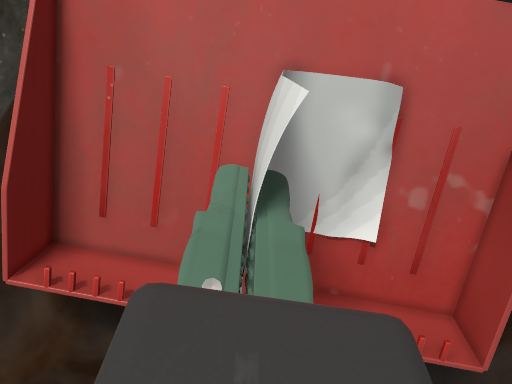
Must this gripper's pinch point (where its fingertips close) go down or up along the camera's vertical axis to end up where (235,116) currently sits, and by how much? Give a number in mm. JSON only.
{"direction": "up", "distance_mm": 38}

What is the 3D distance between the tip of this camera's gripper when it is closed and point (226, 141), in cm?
8.1

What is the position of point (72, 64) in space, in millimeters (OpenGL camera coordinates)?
(-95, 66, -237)

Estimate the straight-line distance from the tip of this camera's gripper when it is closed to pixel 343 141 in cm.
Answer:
8.6

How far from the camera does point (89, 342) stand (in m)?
0.30

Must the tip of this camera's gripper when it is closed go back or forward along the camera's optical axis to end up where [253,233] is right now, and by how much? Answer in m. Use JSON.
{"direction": "back", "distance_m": 0.036}

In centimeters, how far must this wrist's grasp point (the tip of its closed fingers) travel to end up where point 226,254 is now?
5.9

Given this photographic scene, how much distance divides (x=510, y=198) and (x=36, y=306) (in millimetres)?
281

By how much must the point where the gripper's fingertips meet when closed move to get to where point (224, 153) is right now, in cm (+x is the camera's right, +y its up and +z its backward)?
(-1.5, 1.9, -7.8)

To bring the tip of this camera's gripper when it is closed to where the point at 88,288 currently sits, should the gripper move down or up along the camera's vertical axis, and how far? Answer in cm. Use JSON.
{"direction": "down", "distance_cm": 5.1}

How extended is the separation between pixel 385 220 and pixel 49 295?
0.21 m

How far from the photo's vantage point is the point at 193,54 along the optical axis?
0.758ft

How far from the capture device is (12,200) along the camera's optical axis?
221 millimetres

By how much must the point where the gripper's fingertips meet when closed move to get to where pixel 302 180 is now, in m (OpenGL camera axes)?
(0.027, 0.005, -0.077)

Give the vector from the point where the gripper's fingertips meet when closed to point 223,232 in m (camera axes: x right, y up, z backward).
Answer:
(-0.006, -0.012, 0.048)

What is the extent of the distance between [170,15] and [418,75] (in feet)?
0.41

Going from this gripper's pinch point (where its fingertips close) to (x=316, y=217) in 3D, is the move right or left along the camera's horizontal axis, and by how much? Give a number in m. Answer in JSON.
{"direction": "right", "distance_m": 0.035}

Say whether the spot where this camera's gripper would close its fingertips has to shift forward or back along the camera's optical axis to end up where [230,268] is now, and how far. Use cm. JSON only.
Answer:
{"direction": "back", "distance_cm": 6.0}

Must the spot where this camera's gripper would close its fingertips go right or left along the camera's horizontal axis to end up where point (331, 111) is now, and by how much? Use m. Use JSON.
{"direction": "right", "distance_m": 0.041}

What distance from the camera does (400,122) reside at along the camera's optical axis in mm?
233
